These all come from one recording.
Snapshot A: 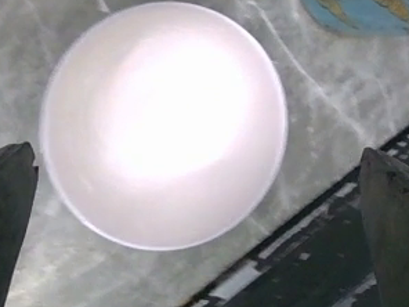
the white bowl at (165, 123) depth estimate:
31.6 cm
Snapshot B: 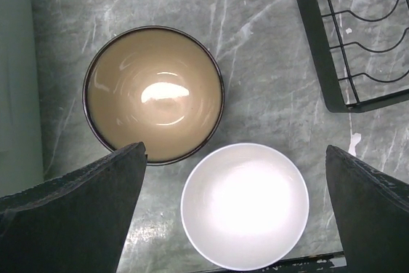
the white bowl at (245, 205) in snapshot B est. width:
11.8 cm
